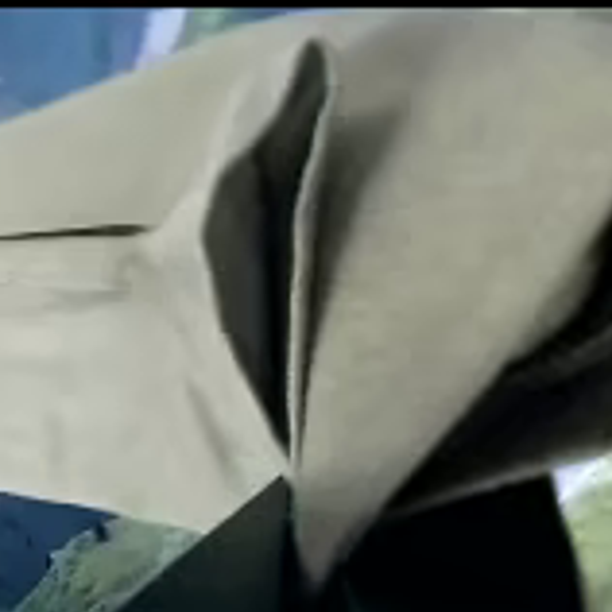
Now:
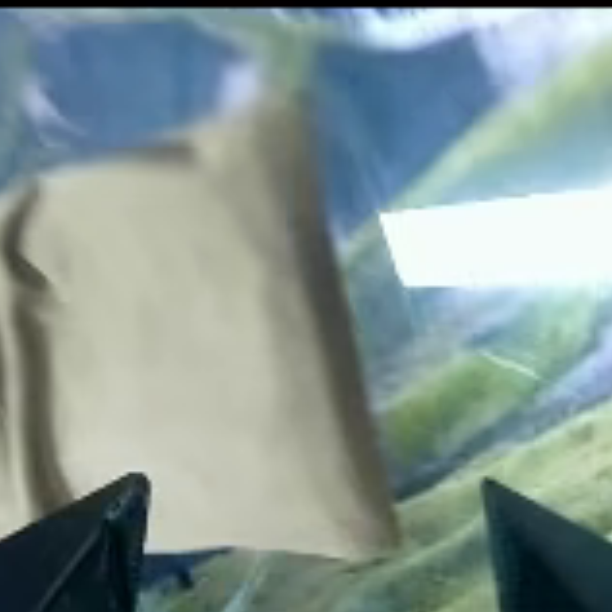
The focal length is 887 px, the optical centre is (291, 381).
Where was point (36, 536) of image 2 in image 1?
on the gripper
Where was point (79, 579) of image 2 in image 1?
on the gripper
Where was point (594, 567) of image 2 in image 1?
on the gripper
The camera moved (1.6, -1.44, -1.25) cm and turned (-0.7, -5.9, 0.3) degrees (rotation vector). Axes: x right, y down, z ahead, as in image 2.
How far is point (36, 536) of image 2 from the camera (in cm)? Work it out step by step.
Same point in image 1: it moves with the camera, so can't triangulate
Depth ≈ 13.2 cm
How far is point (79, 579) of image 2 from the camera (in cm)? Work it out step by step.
Same point in image 1: it moves with the camera, so can't triangulate
Depth ≈ 13.1 cm
